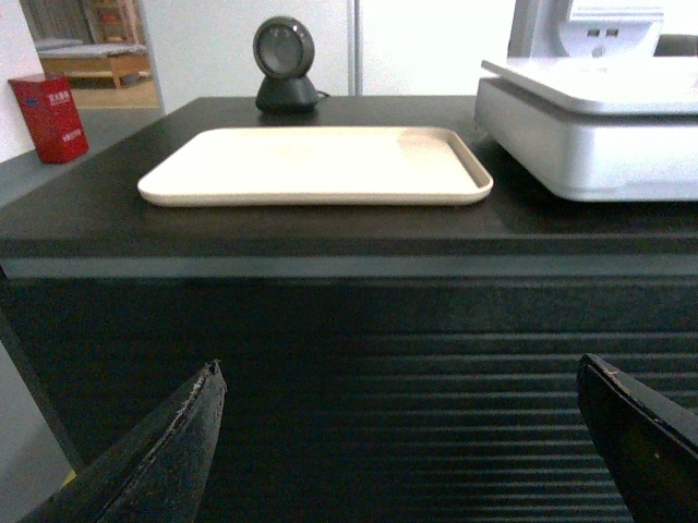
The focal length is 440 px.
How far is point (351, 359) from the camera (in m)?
0.351
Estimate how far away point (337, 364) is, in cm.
35.3
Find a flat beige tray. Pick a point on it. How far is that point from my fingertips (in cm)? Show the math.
Where the fingertips would meet: pixel (397, 368), depth ≈ 10.0 cm
Flat beige tray: pixel (317, 165), depth ≈ 45.4 cm
Forward = object depth - fingertip depth = 45.4 - 10.0 = 35.4 cm
Right of the fingertips ≈ -5.2 cm
Down from the fingertips ≈ -13.1 cm
Total distance = √(forward² + right² + down²) = √(35.4² + (-5.2)² + (-13.1)²) = 38.1 cm
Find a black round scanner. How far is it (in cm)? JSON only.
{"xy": [286, 63], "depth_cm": 66.2}
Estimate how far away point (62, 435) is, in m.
0.403
